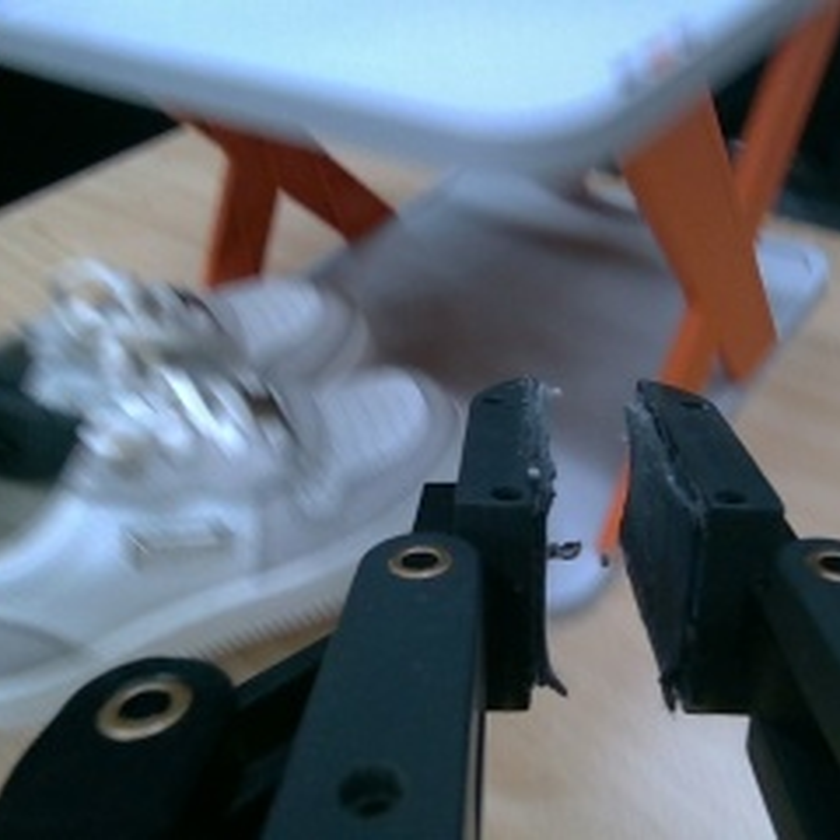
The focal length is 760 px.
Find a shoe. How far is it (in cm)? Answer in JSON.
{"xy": [183, 551], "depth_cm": 19.1}
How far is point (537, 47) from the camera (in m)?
0.183
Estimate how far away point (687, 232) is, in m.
0.212
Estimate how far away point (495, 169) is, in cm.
15.0
